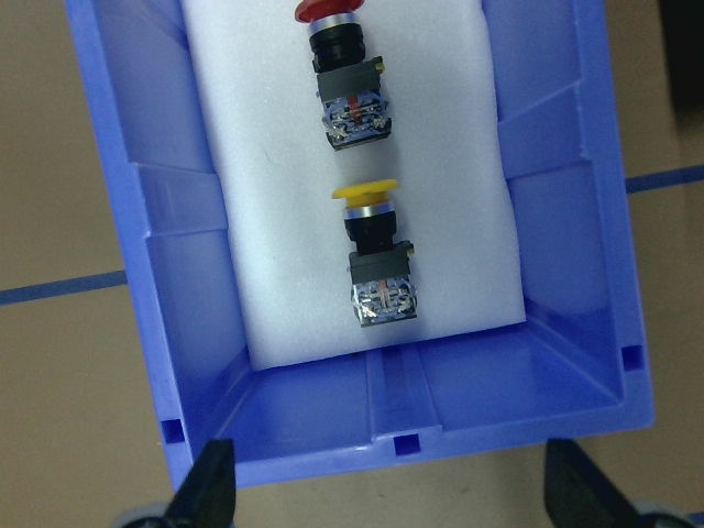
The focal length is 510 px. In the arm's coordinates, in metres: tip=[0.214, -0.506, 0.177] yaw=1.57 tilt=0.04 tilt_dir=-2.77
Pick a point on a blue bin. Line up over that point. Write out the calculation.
Blue bin: at (565, 373)
Where the gripper would land: (381, 341)
Error right in the image ≈ 0.085 m
Error up in the image ≈ -0.001 m
Image right, in the arm's axes = (cos(yaw), sin(yaw)) = (cos(1.57), sin(1.57)) = (0.001, 1.000)
Image up, in the arm's axes = (-sin(yaw), cos(yaw)) = (-1.000, 0.001)
Move = error right × image right + error up × image up = 0.085 × (0.001, 1.000) + (-0.001) × (-1.000, 0.001) = (0.001, 0.085) m
Goal = tip + move = (0.214, -0.506) + (0.001, 0.085) = (0.215, -0.421) m
Length of the move = √(0.001² + 0.085²) = 0.085 m
Lined up before the move (within 0.02 m)? 0.085 ≥ 0.02, so no
